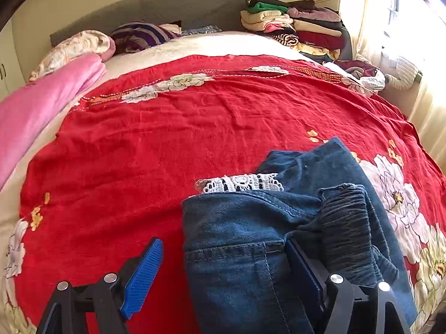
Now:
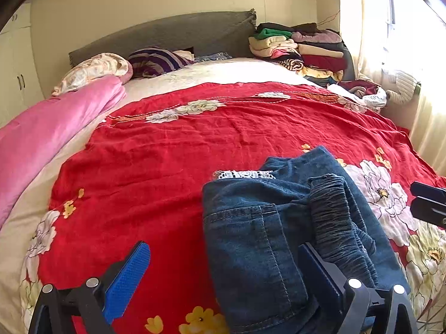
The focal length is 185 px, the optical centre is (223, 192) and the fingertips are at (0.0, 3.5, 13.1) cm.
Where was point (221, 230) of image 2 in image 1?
[211, 276]
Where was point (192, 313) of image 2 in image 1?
out of view
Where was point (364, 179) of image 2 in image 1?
[380, 180]
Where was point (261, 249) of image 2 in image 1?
[265, 302]
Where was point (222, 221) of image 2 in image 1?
[212, 264]
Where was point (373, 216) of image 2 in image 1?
[392, 232]
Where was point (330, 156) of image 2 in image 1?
[347, 151]
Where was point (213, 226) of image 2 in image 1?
[200, 268]
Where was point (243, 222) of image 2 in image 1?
[241, 266]
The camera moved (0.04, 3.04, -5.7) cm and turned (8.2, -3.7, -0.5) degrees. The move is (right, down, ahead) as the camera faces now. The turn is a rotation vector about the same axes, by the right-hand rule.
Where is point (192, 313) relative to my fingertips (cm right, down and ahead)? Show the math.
In image 1: out of view, so can't triangulate
Estimated depth ≈ 13.7 cm
Right of the camera ≈ -2.7 cm
Down from the camera ≈ 10.7 cm
From the fingertips = (right, down, depth) − fingertips = (-2.7, 10.7, 13.7) − (0.0, 3.5, 13.1) = (-2.7, 7.2, 0.6) cm
Between the fingers? no
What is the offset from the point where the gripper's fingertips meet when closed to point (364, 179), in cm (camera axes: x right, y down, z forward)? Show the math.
In image 1: (380, 180)
Lens distortion: too large to triangulate
Estimated depth ≈ 22.1 cm
Right of the camera ≈ 21.5 cm
Down from the camera ≈ -2.0 cm
From the fingertips = (right, down, depth) − fingertips = (21.5, -2.0, 22.1) − (0.0, 3.5, 13.1) = (21.5, -5.5, 9.0) cm
Between the fingers? no
